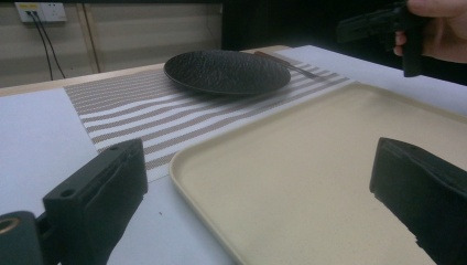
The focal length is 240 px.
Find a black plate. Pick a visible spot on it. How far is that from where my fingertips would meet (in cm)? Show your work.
Where the fingertips would meet: pixel (254, 148), depth ~ 11.4 cm
Black plate: pixel (220, 72), depth ~ 42.3 cm
Ahead = object depth - fingertip depth = 42.3 - 11.4 = 30.9 cm
Right of the fingertips ~ -3.2 cm
Down from the fingertips ~ -11.4 cm
Total distance = sqrt(ahead**2 + right**2 + down**2) = sqrt(30.9**2 + (-3.2)**2 + (-11.4)**2) = 33.1 cm
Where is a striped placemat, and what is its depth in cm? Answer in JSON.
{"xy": [134, 106], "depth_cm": 31.5}
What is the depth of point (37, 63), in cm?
114.2
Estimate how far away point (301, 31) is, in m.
1.14
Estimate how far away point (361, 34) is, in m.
0.34
